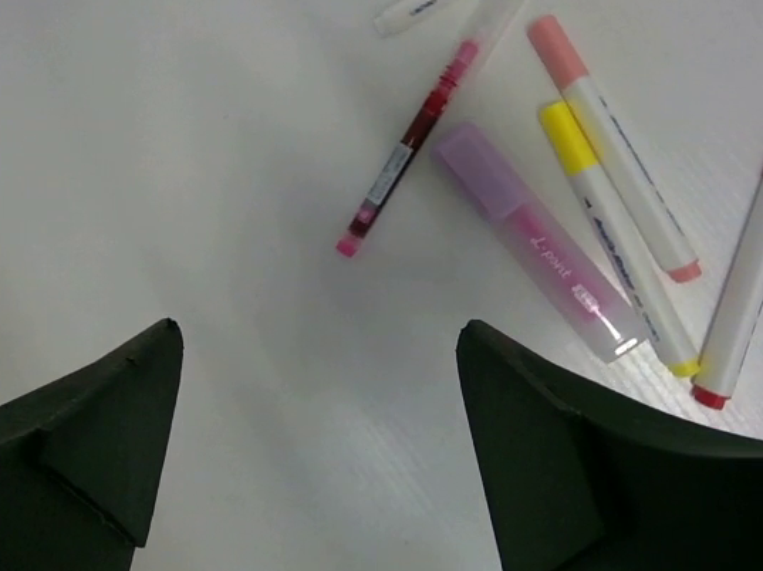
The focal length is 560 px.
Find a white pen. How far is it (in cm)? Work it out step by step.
Location: (608, 216)
Edge pixels: (552, 104), (688, 376)
Span in the image = sqrt((688 - 552)^2 + (376 - 104)^2) = 304 px
Actual span: about 12.3 cm
Depth = focal length * actual span / span in the image = 560 * 12.3 / 304 = 22.7 cm
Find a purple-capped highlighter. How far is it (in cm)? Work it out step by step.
Location: (564, 273)
Edge pixels: (448, 135), (628, 349)
Span in the image = sqrt((628 - 448)^2 + (349 - 135)^2) = 280 px
Actual span: about 11.7 cm
Depth = focal length * actual span / span in the image = 560 * 11.7 / 280 = 23.4 cm
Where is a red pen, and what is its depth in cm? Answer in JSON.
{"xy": [498, 6], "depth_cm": 24.5}
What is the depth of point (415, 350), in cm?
26.2
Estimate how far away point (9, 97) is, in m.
0.343
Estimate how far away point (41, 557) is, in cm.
7.5
